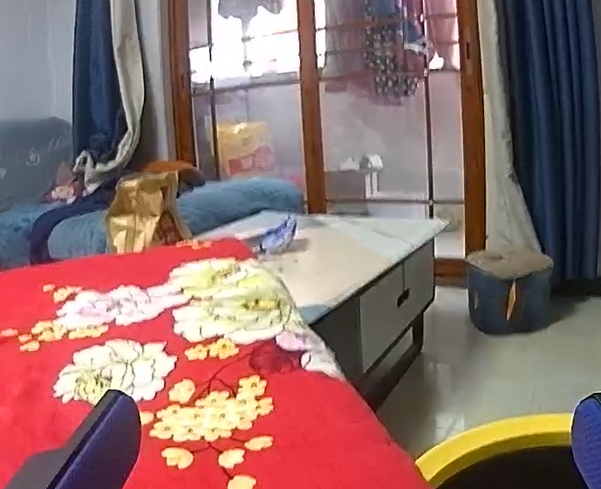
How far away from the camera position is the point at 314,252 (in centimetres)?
138.2

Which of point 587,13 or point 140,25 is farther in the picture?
point 140,25

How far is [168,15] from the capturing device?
2.766 meters

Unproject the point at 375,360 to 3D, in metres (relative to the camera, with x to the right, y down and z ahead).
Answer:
(0.184, 0.288, 1.306)

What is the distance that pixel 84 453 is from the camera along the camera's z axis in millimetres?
87

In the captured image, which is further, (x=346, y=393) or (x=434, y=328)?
(x=434, y=328)

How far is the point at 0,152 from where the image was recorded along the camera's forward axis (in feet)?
8.783

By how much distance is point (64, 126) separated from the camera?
309.5cm

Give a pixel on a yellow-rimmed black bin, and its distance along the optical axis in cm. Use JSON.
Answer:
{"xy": [501, 435], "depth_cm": 39.7}

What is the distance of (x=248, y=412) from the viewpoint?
1.169 ft

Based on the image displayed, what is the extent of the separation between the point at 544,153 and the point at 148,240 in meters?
1.406

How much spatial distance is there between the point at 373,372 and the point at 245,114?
1.871 m

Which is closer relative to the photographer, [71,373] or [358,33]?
[71,373]

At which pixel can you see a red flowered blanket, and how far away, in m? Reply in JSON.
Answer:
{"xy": [10, 358], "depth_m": 0.454}

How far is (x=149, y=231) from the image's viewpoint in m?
1.159

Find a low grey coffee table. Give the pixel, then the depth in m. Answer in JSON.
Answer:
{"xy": [360, 269], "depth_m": 1.211}

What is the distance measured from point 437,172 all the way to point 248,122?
1056 mm

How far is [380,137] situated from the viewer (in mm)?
2523

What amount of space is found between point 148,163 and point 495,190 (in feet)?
6.069

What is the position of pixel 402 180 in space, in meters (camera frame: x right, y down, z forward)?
(0.484, -0.308, 2.517)

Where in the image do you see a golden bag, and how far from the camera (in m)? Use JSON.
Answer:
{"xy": [142, 211], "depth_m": 1.163}
